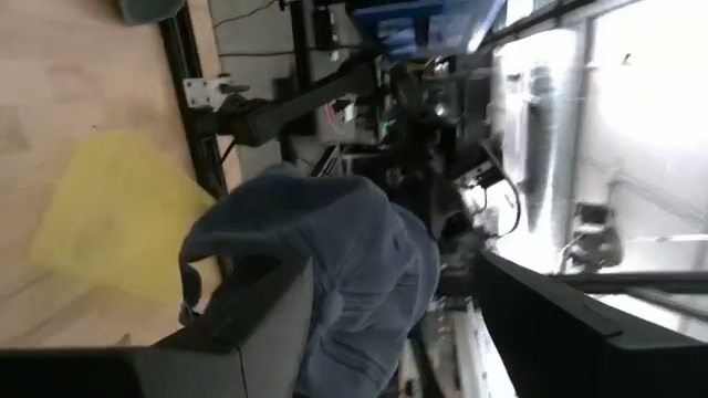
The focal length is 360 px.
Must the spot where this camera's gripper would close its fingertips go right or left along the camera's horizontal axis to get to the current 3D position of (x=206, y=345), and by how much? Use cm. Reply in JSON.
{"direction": "left", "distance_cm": 3.4}

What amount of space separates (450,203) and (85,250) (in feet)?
1.535

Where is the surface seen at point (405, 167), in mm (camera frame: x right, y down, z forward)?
(68, -49, 505)

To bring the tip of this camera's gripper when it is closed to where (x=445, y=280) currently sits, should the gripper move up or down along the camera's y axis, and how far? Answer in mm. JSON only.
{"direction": "down", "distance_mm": 138}

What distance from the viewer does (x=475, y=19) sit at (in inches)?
44.09

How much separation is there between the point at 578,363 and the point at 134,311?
629mm

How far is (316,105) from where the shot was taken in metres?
0.723

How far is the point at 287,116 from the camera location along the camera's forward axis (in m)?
0.701

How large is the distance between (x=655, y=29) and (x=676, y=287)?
3382 millimetres

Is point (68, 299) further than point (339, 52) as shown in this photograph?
No

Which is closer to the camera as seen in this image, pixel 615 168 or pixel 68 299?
pixel 68 299

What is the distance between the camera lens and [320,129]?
1.099 meters

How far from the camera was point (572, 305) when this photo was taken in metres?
0.069

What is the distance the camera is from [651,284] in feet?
2.132

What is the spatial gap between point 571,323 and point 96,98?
2.049 feet

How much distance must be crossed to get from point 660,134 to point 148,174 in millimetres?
3727

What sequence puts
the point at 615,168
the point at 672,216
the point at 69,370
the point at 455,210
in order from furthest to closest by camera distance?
the point at 615,168 > the point at 672,216 > the point at 455,210 > the point at 69,370

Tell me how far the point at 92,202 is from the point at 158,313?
0.734 feet

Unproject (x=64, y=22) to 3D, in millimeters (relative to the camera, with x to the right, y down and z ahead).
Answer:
(-382, -236, 464)

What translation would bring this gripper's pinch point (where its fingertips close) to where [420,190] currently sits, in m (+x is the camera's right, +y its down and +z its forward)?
(0.066, -0.033, 0.319)

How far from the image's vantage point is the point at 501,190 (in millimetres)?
441

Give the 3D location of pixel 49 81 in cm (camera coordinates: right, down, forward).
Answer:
(-38.2, -15.1, 44.0)

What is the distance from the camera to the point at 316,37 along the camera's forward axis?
110.2 centimetres

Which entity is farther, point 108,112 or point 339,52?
point 339,52

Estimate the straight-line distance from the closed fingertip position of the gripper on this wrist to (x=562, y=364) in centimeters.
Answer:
5.2

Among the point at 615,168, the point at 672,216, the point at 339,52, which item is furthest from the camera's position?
the point at 615,168

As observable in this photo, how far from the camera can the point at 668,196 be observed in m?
2.871
